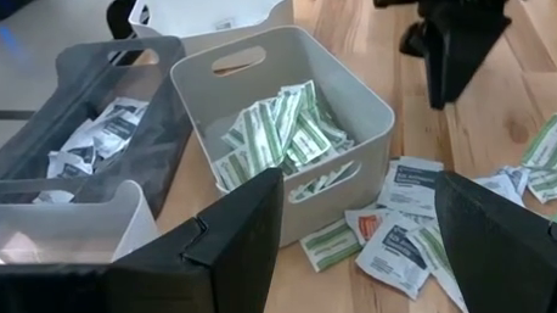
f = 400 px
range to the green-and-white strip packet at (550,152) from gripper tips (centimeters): 30.5
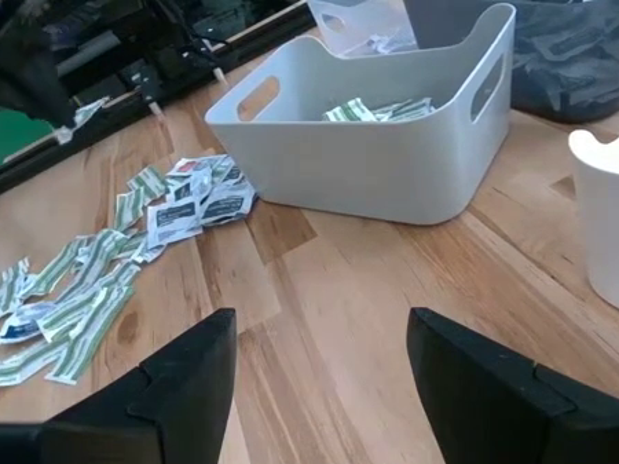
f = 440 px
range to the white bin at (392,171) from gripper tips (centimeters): 17.0
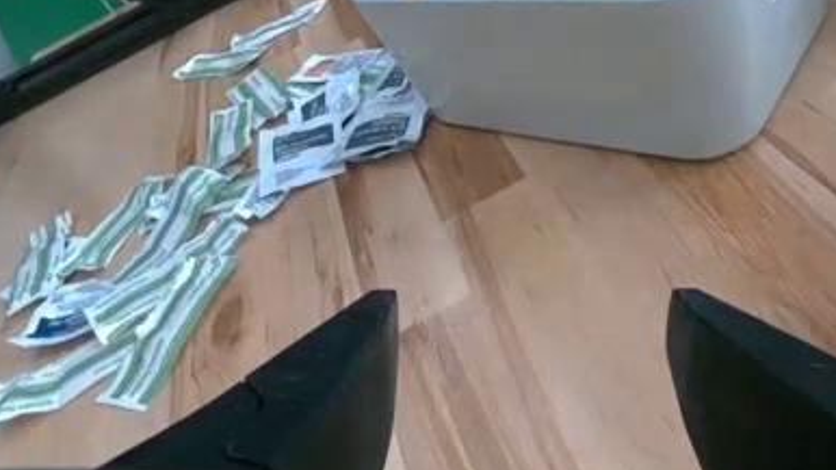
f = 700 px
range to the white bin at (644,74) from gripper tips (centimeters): 17.0
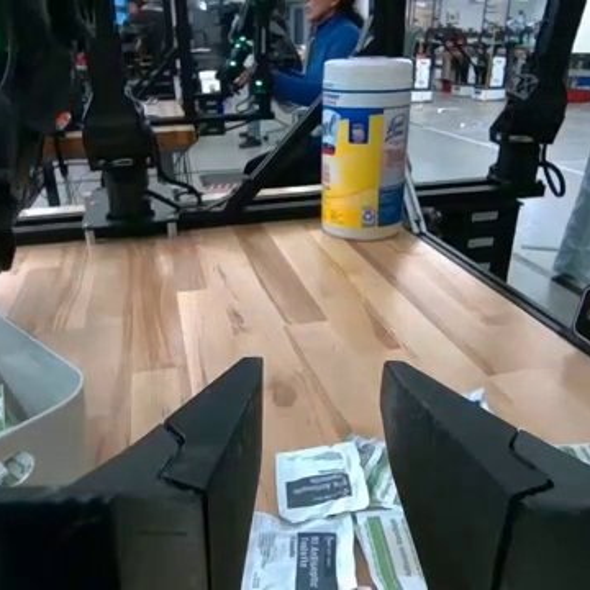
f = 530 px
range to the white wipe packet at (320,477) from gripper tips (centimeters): 20.4
